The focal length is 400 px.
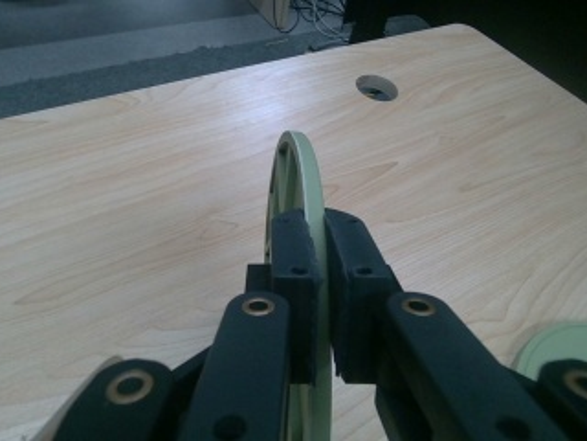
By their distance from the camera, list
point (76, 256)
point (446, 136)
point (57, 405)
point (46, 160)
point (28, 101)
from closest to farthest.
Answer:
point (57, 405) < point (76, 256) < point (46, 160) < point (446, 136) < point (28, 101)

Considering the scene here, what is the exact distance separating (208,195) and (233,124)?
9.2 centimetres

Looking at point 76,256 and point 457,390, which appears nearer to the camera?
point 457,390

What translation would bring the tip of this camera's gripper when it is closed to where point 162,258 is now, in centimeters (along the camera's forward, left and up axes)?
(16.6, 9.7, -1.9)

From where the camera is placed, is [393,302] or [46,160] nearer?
[393,302]

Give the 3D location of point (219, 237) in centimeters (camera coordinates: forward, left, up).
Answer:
(29.8, 5.6, -1.3)

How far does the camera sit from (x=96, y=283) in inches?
10.20

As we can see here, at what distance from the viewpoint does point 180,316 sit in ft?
0.84

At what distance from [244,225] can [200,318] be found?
3.25 inches

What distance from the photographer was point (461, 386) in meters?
0.06

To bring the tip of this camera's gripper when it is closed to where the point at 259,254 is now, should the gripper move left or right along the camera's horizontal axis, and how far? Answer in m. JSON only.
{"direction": "left", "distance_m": 0.029}

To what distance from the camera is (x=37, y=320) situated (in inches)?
9.39

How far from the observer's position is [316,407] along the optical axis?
8.8 centimetres

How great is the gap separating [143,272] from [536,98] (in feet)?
1.63

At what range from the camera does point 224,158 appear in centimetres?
34.8

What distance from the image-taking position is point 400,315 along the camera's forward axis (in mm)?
72

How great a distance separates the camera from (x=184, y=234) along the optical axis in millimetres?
295

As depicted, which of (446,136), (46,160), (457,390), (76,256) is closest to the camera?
(457,390)

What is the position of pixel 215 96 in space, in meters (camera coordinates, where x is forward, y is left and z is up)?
(0.397, 0.079, 0.125)

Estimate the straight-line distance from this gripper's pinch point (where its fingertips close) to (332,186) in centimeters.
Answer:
24.2

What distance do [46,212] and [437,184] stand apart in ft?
1.08

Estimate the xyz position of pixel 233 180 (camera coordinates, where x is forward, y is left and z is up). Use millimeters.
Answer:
(334, 51, 33)

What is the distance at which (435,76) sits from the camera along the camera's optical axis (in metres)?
0.49

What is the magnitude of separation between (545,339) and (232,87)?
13.72 inches

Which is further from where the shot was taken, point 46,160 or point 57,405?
point 46,160

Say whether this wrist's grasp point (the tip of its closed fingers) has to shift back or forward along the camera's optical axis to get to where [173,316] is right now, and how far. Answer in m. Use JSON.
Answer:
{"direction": "forward", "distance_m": 0.142}

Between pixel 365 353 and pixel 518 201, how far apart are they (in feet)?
1.18
